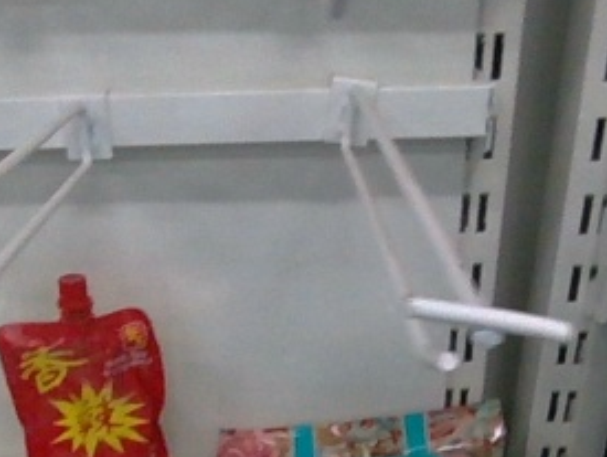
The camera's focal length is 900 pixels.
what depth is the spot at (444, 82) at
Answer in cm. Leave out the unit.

53.3

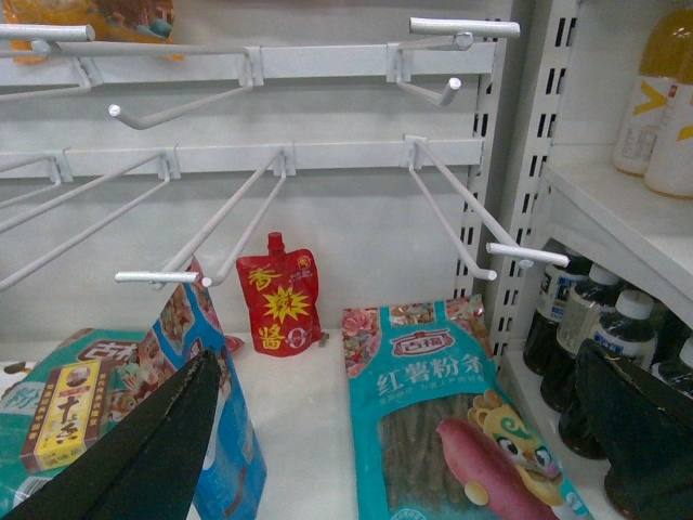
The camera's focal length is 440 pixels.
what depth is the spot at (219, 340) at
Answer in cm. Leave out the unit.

38.1

